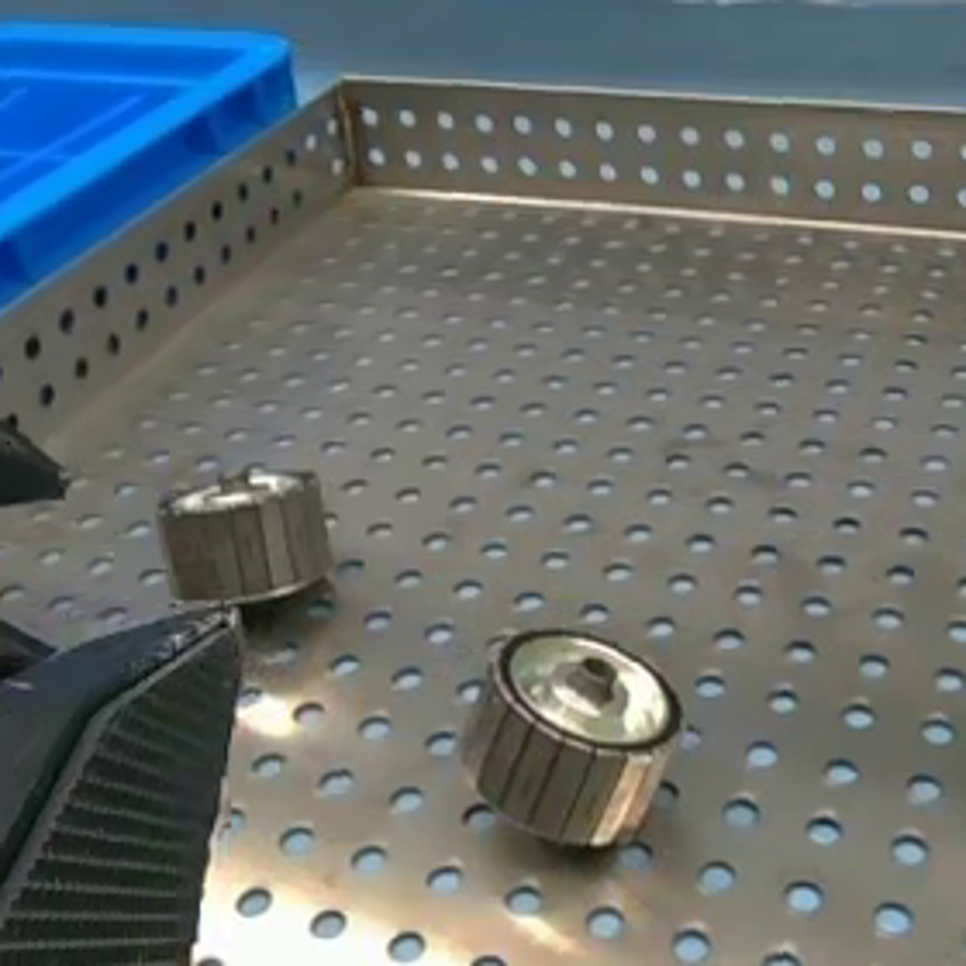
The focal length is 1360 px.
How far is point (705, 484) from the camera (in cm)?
34.3
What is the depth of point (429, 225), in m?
0.486
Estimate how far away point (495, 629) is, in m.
0.304
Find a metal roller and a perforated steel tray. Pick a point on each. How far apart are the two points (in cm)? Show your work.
Metal roller: pixel (574, 722), depth ≈ 23.8 cm
Perforated steel tray: pixel (857, 443), depth ≈ 35.2 cm
Difference across the image ≈ 9.3 cm
Depth difference = 35.2 - 23.8 = 11.4 cm
Total distance = √(difference across the image² + depth difference²) = √(9.3² + 11.4²) = 14.7 cm
